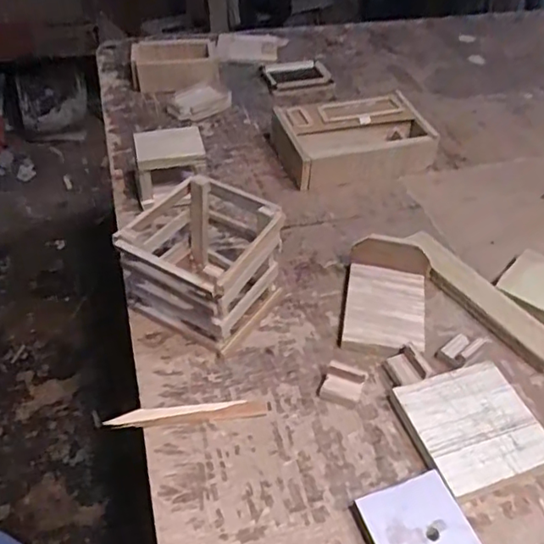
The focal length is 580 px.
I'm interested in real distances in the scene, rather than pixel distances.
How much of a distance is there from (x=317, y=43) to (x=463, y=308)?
694mm

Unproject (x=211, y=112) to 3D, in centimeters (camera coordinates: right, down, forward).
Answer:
(-10.0, -26.3, 95.3)

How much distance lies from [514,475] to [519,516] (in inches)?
1.31

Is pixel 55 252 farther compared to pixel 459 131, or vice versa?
pixel 55 252

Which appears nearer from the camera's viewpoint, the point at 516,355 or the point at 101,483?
the point at 516,355

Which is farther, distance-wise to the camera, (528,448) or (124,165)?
(124,165)

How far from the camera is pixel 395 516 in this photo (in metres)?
0.478

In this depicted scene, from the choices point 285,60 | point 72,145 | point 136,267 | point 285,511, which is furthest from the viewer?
point 72,145

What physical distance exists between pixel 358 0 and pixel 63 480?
7.424 feet

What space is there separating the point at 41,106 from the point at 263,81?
1366 millimetres

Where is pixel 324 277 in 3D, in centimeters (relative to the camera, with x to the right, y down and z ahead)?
(6.3, 0.7, 70.2)

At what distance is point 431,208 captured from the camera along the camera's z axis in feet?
2.605

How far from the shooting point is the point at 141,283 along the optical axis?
1.981 ft

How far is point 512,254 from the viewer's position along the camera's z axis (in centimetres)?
73.3

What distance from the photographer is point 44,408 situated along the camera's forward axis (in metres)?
1.412

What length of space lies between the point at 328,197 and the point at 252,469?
1.322 feet

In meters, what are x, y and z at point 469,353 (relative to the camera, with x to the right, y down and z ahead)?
(0.207, 0.085, 0.604)

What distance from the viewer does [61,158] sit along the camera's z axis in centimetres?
216.5

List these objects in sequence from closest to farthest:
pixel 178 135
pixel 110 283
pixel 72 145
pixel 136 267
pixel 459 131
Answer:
pixel 136 267, pixel 178 135, pixel 459 131, pixel 110 283, pixel 72 145

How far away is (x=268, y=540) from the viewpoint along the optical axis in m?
0.484

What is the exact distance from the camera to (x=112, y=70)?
107.8cm

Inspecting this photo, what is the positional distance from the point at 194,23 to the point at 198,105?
1255 mm

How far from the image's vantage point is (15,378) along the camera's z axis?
4.826ft
